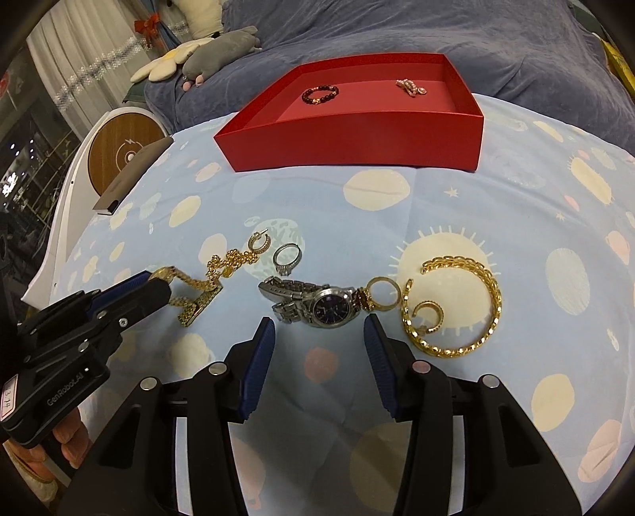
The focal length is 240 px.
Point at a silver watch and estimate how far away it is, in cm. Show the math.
Pixel: (316, 305)
Edges: (307, 323), (312, 284)
Span in the image = √((312 − 307)² + (323 − 284)²) = 39 px
Real span ≈ 2.2 cm
Distance = focal length × real span / span in the image = 240 × 2.2 / 39 = 13.5 cm
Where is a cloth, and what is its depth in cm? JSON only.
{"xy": [345, 228], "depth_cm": 16.2}
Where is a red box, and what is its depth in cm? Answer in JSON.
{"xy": [373, 124], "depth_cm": 15.4}
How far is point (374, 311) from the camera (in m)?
0.128
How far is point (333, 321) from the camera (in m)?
0.126
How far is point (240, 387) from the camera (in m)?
0.070
